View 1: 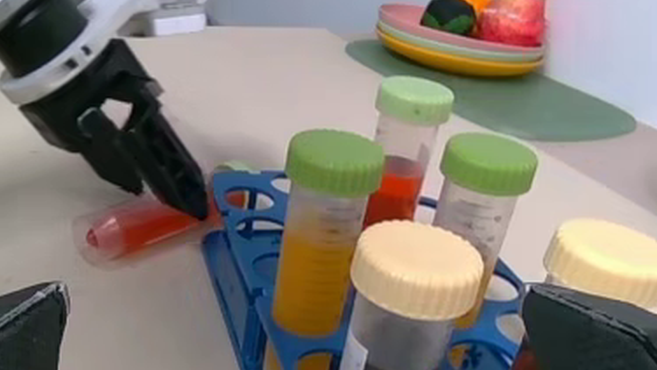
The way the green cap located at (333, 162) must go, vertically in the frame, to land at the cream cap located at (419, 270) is down.
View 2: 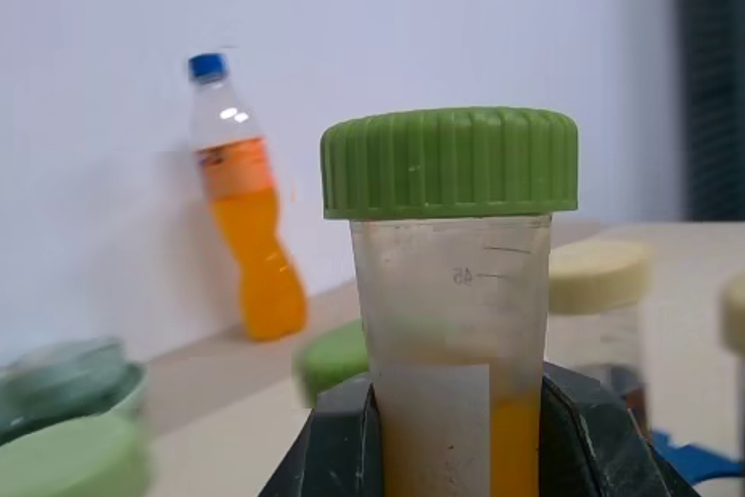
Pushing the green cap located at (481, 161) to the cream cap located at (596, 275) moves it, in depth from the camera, farther
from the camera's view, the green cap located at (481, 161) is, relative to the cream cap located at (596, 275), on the left.
